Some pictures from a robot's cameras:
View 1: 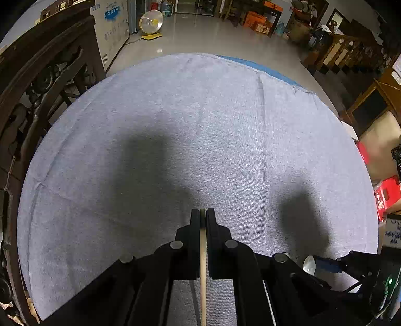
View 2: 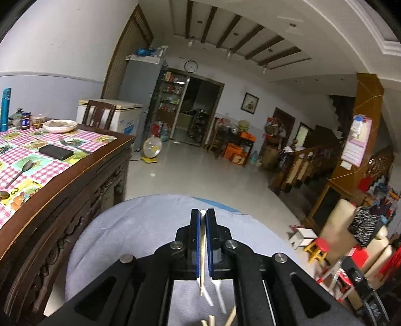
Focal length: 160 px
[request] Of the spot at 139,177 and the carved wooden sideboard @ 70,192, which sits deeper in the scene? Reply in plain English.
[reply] That's the spot at 139,177.
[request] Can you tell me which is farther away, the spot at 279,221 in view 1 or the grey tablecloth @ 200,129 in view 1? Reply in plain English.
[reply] The grey tablecloth @ 200,129 in view 1 is farther.
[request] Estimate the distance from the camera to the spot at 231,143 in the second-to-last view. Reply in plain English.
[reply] I'd estimate 9.7 in.
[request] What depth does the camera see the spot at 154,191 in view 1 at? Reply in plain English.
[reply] The spot at 154,191 in view 1 sits about 7.8 in away.
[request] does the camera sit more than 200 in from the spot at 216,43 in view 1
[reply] Nope.
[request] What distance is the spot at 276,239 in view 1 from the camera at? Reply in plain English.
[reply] About 7.5 in from the camera.
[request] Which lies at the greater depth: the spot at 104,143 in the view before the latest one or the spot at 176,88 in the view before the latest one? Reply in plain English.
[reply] The spot at 176,88 in the view before the latest one is further away.
